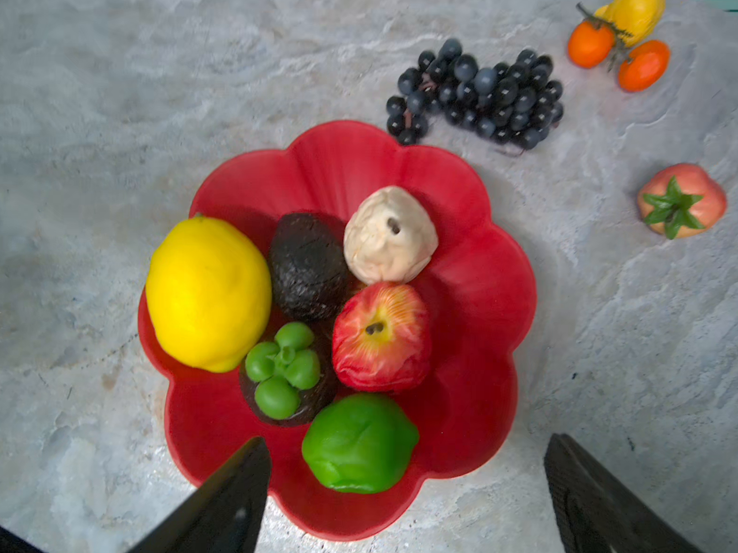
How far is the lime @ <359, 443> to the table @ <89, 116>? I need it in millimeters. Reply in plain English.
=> The 3D distance between the lime @ <359, 443> and the table @ <89, 116> comes to 376 mm.
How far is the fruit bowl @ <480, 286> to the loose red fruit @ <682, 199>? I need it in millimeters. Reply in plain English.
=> The 3D distance between the fruit bowl @ <480, 286> and the loose red fruit @ <682, 199> comes to 176 mm.
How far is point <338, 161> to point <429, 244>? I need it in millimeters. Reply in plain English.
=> The 3D distance between point <338, 161> and point <429, 244> comes to 103 mm.
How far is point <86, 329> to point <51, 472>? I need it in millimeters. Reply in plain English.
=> The 3D distance between point <86, 329> and point <51, 472> comes to 91 mm.
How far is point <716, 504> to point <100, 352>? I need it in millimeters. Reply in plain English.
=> The 3D distance between point <716, 504> and point <100, 352> comes to 476 mm.
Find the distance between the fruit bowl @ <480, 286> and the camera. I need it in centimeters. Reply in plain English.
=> The fruit bowl @ <480, 286> lies at roughly 23.6 cm from the camera.
